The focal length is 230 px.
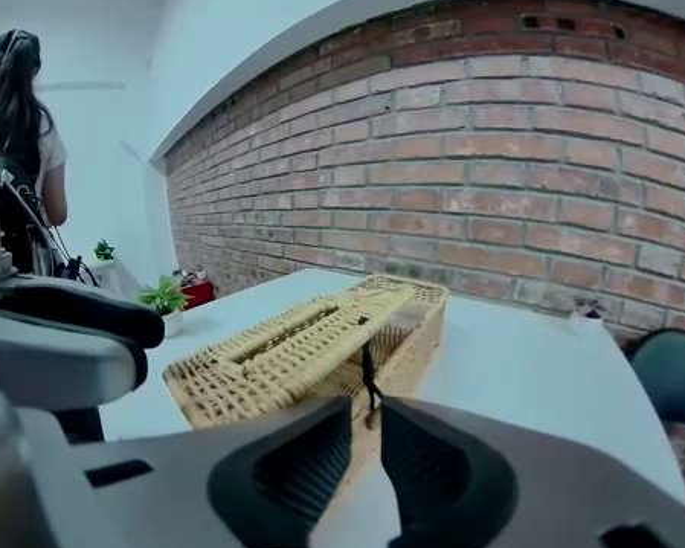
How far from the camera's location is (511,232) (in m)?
0.375

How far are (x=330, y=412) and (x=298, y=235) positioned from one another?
685 millimetres

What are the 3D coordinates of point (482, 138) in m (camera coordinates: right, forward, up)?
(0.265, 0.364, 0.268)

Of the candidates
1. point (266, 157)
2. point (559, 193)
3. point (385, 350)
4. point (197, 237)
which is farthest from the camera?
point (197, 237)

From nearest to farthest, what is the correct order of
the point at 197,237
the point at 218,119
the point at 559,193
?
the point at 559,193
the point at 218,119
the point at 197,237

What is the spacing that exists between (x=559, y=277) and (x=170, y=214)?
2.241 meters

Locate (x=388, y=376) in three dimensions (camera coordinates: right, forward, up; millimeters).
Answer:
(31, 151, -72)

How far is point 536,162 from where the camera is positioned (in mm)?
316

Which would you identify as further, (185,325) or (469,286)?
(469,286)

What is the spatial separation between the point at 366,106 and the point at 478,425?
629mm

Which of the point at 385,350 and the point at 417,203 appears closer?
the point at 385,350

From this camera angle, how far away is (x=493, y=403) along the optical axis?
0.640ft

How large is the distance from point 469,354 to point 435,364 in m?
0.057

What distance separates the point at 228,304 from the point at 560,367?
23.62 inches

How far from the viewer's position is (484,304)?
0.424 metres

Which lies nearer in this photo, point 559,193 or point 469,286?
point 559,193

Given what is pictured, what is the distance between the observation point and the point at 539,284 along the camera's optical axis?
1.177 ft

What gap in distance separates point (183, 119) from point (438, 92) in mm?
1133

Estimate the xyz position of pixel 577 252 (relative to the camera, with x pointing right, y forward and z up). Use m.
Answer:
(0.429, 0.302, 0.045)

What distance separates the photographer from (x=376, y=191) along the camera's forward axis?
1.753 feet

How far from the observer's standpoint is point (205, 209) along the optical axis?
114.7cm

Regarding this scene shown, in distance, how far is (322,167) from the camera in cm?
61.3

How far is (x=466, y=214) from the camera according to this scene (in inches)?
16.65
